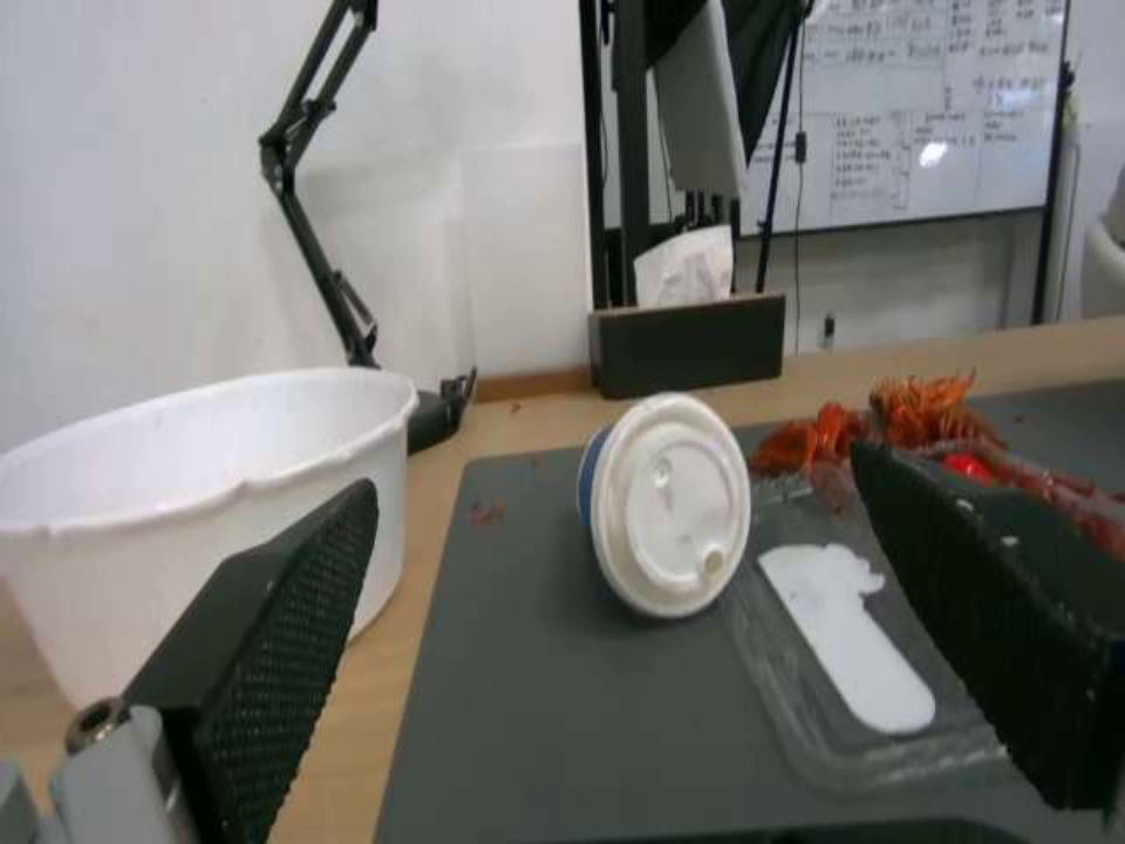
[INFO] true distance the whiteboard to the blue-white cup: 9 ft
